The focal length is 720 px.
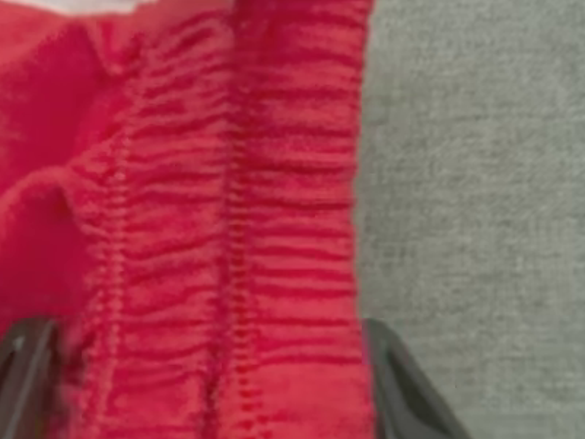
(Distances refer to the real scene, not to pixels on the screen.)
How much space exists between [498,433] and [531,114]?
52 millimetres

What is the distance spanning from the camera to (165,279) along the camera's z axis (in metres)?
0.086

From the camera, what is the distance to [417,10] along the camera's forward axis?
0.454ft

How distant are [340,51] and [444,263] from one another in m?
0.032

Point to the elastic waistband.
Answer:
(234, 194)

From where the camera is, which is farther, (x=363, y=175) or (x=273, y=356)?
(x=363, y=175)

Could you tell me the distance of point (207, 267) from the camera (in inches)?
3.39

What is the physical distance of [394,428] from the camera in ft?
0.276

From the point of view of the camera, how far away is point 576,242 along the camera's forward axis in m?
0.104

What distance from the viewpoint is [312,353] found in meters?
0.086

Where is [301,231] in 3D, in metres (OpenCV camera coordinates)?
(0.001, 0.002, 0.093)

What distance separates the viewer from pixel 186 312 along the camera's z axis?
8.5cm

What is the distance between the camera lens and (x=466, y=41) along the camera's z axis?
13.2cm

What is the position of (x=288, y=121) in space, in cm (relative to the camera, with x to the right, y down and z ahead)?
(-0.1, -1.3, 9.6)

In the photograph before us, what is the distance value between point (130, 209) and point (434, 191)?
4.7 cm

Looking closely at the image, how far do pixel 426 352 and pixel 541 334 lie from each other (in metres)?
0.014
